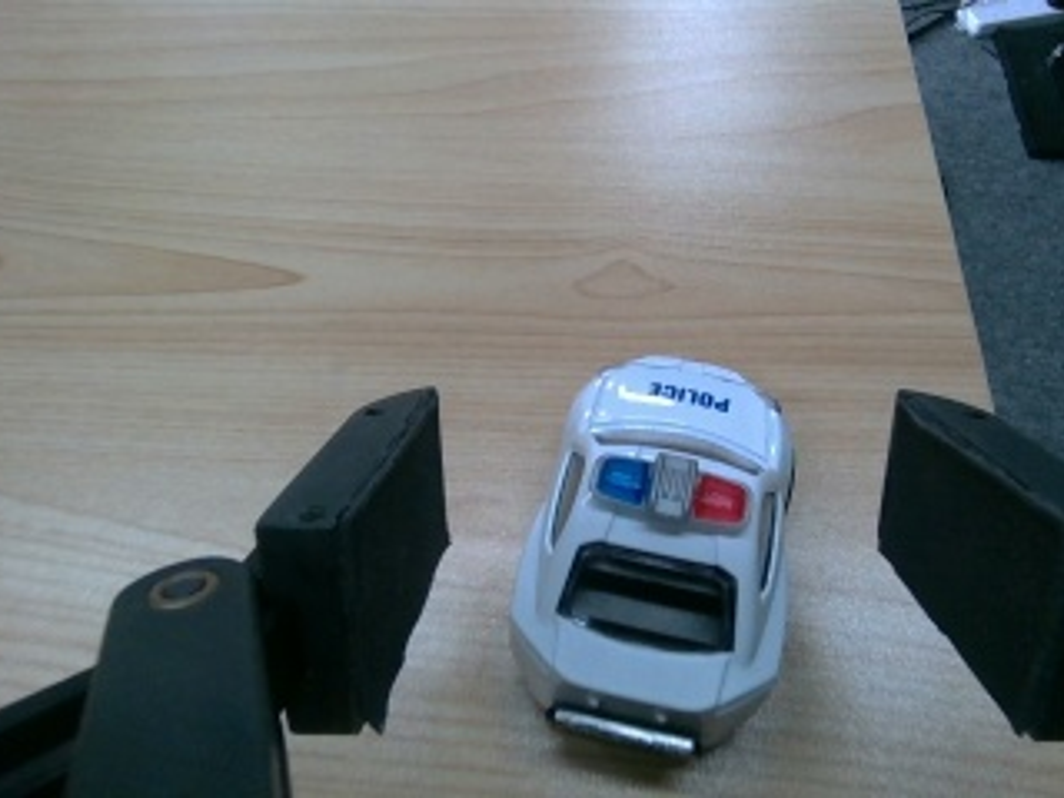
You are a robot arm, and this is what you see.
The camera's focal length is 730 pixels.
Between the tabletop at 310,201 and the white police toy car at 656,553, which is at greater depth?
the tabletop

Report the longest visible dimension of the white police toy car at 656,553.
65 mm

To grasp the white police toy car at 656,553, what opening width is needed?
39 mm

The tabletop at 310,201 and the white police toy car at 656,553: distance?
132 mm

